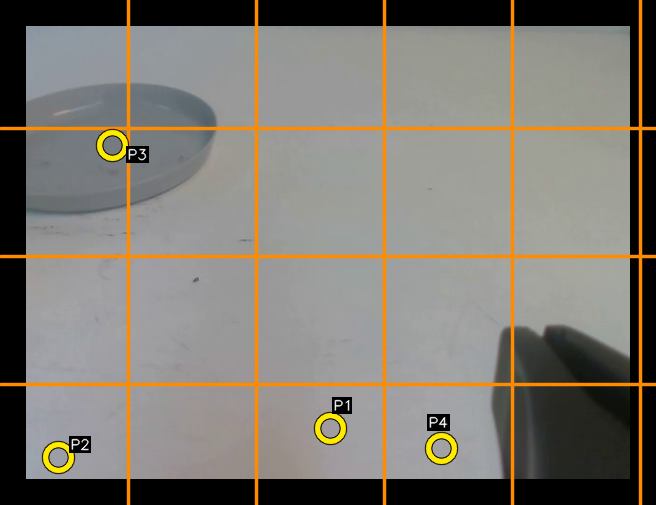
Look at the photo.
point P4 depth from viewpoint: 0.26 metres
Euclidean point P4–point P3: 0.35 metres
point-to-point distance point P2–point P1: 0.12 metres
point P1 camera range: 0.27 metres
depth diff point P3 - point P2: 0.21 metres
